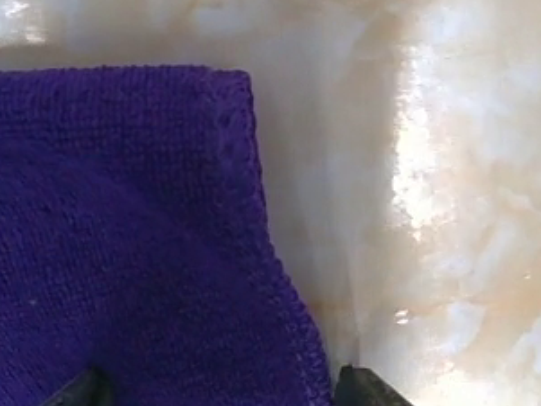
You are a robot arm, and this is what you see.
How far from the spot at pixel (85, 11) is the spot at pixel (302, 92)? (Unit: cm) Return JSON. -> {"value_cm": 3.5}
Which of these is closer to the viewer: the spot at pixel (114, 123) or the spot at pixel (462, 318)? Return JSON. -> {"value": "spot at pixel (114, 123)"}
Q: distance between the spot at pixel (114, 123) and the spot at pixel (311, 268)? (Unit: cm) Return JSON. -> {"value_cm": 4.3}
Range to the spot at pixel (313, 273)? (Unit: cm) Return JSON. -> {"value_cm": 13.9}
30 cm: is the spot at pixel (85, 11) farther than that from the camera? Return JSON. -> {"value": false}
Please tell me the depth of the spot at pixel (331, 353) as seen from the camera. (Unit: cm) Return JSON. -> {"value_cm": 14.6}
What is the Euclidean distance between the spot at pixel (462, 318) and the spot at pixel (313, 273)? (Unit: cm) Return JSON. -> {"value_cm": 3.0}
